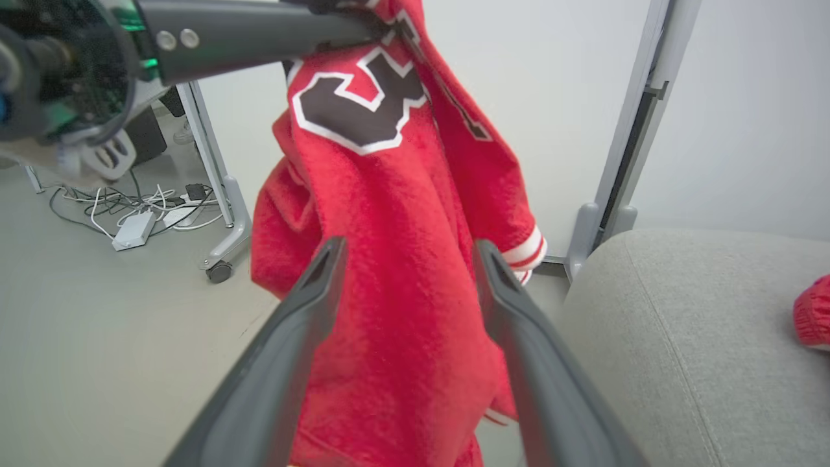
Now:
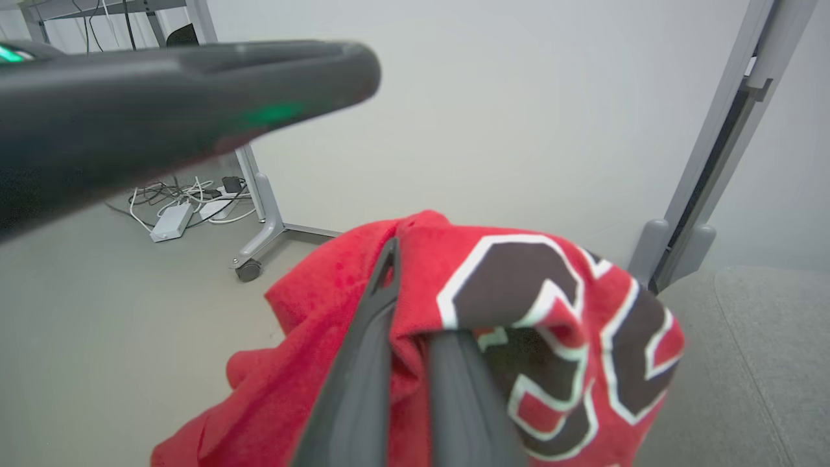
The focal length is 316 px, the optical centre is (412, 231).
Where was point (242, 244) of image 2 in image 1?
[211, 247]
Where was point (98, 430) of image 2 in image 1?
[73, 431]
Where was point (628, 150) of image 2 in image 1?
[561, 144]
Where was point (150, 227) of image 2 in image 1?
[112, 236]
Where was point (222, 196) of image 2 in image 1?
[186, 203]
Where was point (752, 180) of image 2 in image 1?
[662, 166]
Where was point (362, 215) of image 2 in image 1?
hidden
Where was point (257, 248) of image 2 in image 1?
[228, 250]
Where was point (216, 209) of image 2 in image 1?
[180, 216]
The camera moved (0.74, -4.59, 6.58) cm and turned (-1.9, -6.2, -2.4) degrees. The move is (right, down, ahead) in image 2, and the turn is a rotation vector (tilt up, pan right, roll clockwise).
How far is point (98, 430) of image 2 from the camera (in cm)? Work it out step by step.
In image 1: (73, 431)
Lens distortion: too large to triangulate
Depth ≈ 56.0 cm
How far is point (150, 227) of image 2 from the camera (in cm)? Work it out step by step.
In image 1: (112, 236)
Lens distortion: too large to triangulate
Depth ≈ 115.4 cm
